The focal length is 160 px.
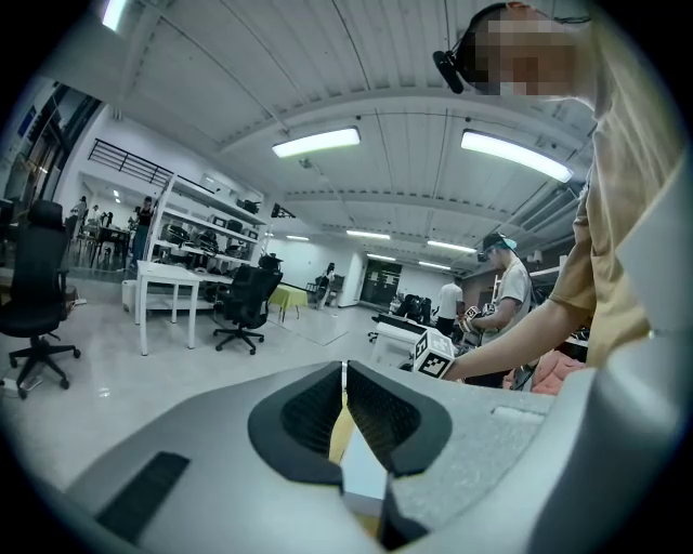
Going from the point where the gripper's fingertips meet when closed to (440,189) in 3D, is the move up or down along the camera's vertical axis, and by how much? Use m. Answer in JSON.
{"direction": "up", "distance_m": 1.615}

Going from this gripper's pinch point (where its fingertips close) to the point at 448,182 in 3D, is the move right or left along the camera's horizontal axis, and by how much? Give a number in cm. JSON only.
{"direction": "right", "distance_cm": 162.7}

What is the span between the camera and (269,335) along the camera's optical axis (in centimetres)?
236.6

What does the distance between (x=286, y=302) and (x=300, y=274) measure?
2818 millimetres

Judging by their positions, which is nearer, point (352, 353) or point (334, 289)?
point (352, 353)

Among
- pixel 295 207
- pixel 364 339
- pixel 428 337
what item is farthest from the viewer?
pixel 295 207

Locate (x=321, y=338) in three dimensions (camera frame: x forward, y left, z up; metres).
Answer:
(2.909, 0.483, -1.094)

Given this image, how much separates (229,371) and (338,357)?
4.877 ft

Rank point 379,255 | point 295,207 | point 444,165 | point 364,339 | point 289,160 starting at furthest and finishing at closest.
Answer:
point 379,255
point 295,207
point 364,339
point 289,160
point 444,165

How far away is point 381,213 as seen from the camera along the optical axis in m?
3.948

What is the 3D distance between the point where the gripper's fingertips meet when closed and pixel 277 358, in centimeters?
212.2

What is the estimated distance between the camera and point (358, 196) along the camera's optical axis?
128.69 inches

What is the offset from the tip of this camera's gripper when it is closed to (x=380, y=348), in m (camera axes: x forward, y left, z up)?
(1.118, -0.256, -0.502)

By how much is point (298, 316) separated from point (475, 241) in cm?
507.6

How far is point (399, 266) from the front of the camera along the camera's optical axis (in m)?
5.138

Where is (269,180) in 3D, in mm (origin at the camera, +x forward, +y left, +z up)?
(3293, 1833, 2329)

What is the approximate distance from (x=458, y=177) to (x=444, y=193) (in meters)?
0.480

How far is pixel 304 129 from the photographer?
1.781 m

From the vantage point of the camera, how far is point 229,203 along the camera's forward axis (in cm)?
228.6

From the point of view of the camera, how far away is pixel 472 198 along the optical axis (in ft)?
7.533

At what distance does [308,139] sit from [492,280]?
5235 mm

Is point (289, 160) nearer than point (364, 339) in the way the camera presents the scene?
Yes

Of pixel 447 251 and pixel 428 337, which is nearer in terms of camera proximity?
pixel 428 337

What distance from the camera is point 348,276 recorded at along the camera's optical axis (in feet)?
17.639

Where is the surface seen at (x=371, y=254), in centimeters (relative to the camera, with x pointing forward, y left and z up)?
(523.7, -80.0, 78.9)

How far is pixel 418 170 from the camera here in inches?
84.97

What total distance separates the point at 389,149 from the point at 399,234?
3.127 metres
